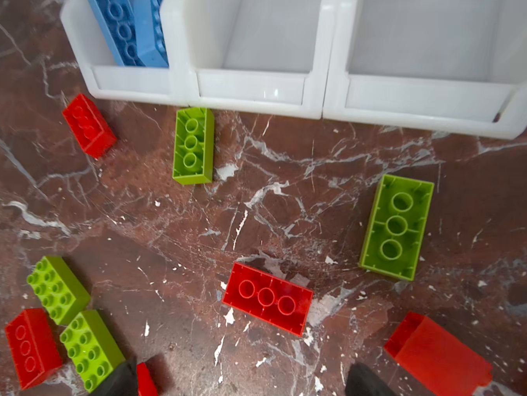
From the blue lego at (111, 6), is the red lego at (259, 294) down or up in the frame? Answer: down
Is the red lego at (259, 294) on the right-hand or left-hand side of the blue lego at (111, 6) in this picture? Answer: right
